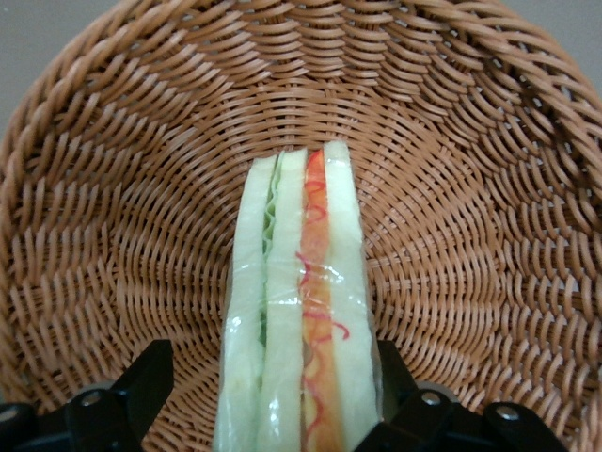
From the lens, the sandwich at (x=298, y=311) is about 12 centimeters away.
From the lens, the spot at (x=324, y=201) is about 15 centimeters away.
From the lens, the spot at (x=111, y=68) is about 15 centimeters away.
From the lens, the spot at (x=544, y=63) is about 14 centimeters away.
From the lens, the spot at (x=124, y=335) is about 20 centimeters away.
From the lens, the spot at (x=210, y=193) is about 19 centimeters away.
